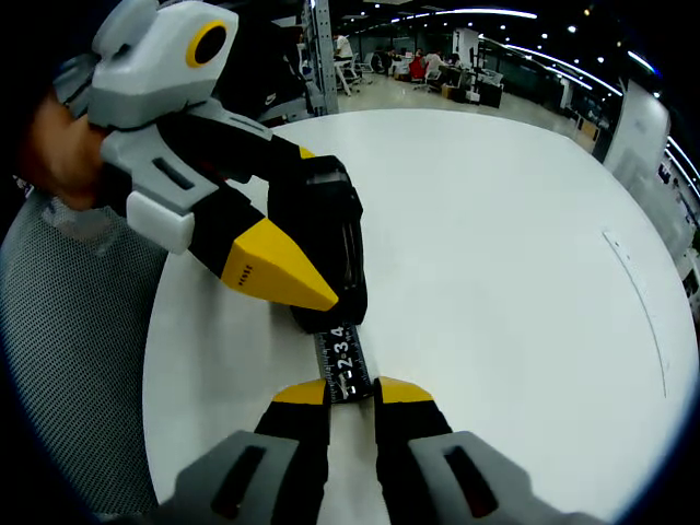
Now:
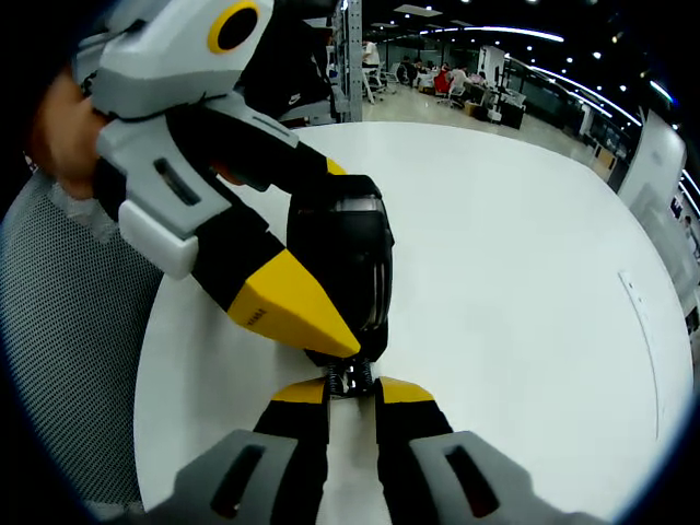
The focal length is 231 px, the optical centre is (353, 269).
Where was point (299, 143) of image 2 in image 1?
[273, 136]
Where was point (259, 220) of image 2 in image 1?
[243, 197]
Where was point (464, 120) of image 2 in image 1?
[442, 103]
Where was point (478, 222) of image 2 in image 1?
[454, 195]
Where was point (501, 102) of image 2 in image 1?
[478, 82]
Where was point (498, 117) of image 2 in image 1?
[476, 98]
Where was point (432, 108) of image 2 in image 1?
[409, 95]
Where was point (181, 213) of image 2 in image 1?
[179, 196]
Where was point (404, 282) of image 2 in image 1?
[385, 254]
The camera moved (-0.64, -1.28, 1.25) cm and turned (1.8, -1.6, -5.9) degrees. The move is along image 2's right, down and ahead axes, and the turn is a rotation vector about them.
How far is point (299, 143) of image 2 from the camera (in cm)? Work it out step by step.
Same point in image 1: (273, 136)
Lens distortion: too large to triangulate
Estimated depth ≈ 13.1 cm
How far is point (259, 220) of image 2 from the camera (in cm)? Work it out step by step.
Same point in image 1: (243, 197)
Lens distortion: too large to triangulate
Estimated depth ≈ 7.4 cm
